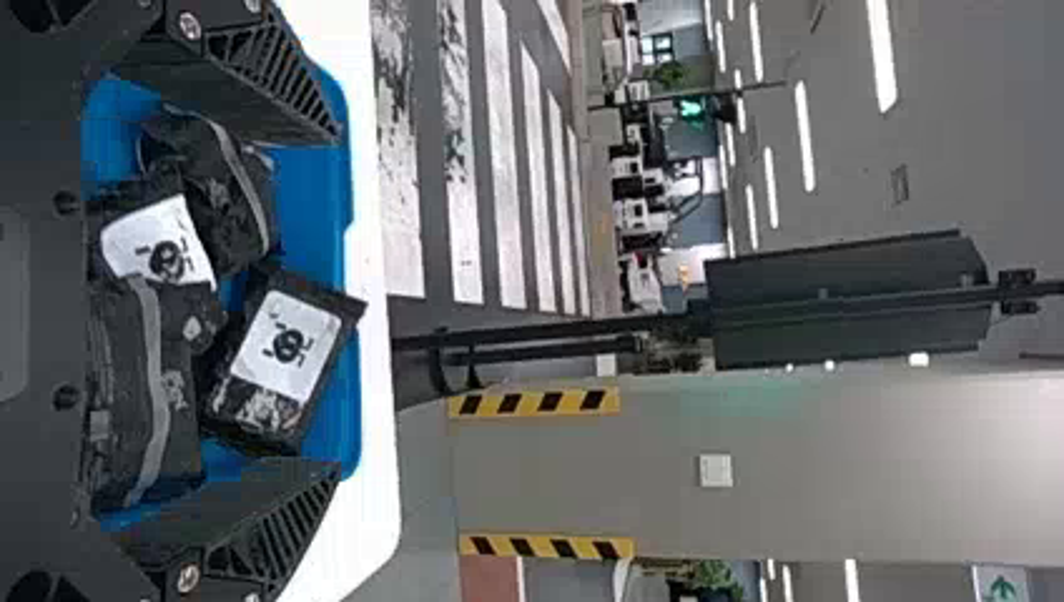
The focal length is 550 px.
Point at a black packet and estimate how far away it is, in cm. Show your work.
Position in the image: (267, 369)
Opposite edges: (231, 445), (307, 281)
Span in pixels = √((307 - 231)² + (445 - 281)²) = 181 px
True span ≈ 12.5 cm
Distance = focal length · true span / span in pixels = 550 · 12.5 / 181 = 38.0 cm
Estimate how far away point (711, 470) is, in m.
2.226
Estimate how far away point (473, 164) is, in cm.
313.5
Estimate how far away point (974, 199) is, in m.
3.036
